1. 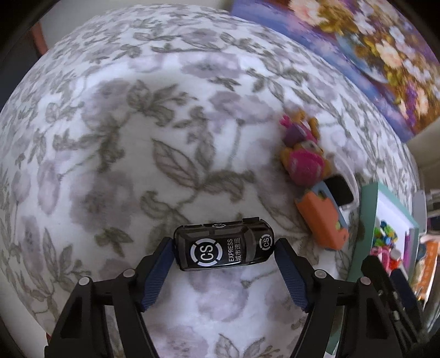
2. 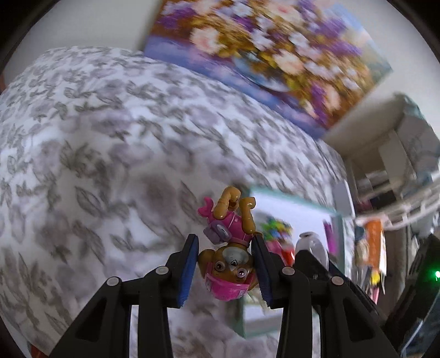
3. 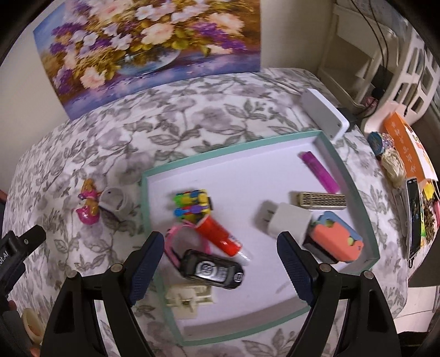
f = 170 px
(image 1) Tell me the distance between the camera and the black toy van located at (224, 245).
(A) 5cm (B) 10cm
(B)
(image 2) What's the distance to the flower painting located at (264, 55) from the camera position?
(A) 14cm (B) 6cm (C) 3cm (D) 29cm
(D)
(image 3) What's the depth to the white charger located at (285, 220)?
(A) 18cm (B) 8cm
(A)
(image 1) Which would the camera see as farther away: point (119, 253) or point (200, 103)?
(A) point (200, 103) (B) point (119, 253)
(A)
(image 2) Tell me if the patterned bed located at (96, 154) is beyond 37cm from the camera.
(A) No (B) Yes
(A)
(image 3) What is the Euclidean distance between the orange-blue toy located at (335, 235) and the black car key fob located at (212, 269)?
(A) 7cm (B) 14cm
(B)
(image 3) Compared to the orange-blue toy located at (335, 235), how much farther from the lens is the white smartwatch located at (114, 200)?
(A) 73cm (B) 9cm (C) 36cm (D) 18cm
(B)
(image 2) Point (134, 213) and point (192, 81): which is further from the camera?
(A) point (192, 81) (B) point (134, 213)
(A)
